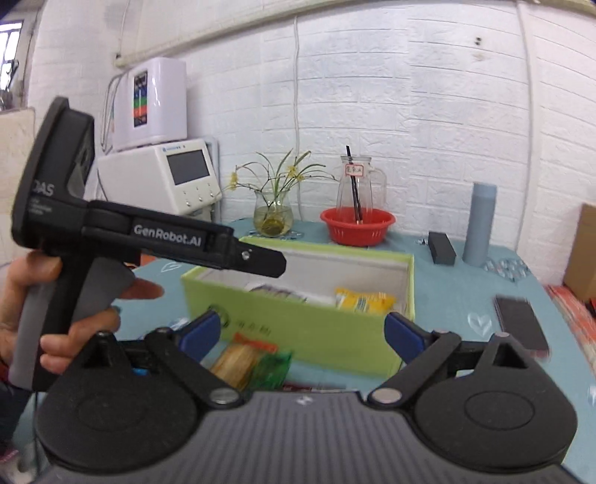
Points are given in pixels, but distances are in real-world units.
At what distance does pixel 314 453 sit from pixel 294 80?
85.0 cm

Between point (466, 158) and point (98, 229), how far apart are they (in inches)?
30.05

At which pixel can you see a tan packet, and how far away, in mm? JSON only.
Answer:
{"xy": [238, 363], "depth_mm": 282}

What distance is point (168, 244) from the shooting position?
0.397 feet

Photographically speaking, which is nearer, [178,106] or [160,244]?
[160,244]

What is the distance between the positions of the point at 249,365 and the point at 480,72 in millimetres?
819

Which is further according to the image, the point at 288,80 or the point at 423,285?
the point at 288,80

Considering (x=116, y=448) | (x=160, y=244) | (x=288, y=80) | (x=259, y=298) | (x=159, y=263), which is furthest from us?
(x=288, y=80)

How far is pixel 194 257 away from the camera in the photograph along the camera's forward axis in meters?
0.129

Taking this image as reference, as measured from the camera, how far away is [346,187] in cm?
69.5

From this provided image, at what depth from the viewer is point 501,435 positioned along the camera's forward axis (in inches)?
1.36

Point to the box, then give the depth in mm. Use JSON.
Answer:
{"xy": [209, 294], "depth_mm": 324}

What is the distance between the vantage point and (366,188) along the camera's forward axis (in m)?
0.672

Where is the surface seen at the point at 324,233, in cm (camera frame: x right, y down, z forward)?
(4.8, -3.7, 74.8)

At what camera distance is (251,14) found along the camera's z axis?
63.5 centimetres

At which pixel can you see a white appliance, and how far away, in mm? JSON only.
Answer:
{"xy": [164, 179], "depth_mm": 700}

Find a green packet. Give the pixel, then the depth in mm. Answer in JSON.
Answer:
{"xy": [272, 369], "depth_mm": 262}

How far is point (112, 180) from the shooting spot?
0.795m

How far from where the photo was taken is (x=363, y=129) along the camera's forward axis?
69.5 cm

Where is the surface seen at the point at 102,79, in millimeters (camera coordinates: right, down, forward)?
(-858, -705, 765)

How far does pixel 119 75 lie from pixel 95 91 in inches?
10.39
